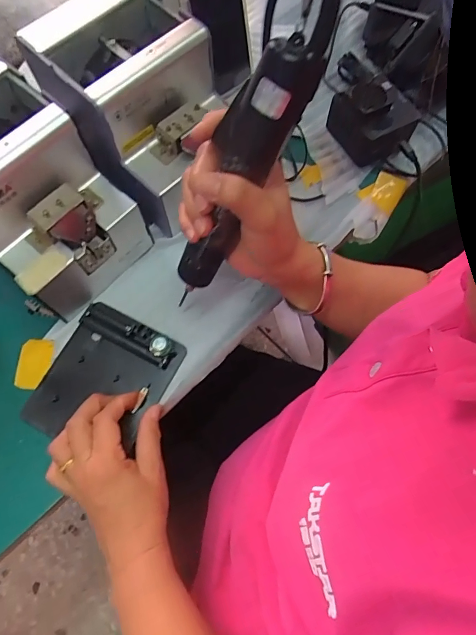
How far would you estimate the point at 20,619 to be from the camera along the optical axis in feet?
3.096

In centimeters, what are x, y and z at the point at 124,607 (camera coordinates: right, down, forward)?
(-8.2, 21.0, 29.9)

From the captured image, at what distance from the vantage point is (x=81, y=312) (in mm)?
421

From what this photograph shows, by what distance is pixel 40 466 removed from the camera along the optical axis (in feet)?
1.270

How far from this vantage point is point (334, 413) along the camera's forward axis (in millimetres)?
265

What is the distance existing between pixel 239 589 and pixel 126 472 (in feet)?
0.441

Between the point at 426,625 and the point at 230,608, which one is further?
the point at 230,608

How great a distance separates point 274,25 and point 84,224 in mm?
400

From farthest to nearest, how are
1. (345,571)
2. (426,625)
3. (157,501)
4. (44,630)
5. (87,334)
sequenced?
(44,630) > (87,334) > (157,501) > (345,571) > (426,625)

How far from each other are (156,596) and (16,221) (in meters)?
0.326

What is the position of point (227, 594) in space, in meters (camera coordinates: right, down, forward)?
(-0.009, 0.235, 0.351)

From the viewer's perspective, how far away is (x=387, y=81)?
46.8 cm

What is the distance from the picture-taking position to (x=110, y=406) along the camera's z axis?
14.33 inches

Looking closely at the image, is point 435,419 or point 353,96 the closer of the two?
point 435,419

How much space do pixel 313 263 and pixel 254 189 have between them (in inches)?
4.11

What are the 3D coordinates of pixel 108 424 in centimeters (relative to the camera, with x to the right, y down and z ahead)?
(-11.0, 9.0, 35.1)

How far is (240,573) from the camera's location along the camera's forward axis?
342 millimetres

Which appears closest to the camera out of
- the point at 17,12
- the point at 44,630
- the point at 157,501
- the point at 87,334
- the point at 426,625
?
the point at 426,625

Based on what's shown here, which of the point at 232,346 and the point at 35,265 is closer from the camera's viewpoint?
the point at 35,265

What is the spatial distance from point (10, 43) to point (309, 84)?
0.498 meters

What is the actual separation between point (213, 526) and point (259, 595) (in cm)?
9.9

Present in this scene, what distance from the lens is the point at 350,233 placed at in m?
0.455

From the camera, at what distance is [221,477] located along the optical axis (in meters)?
0.447
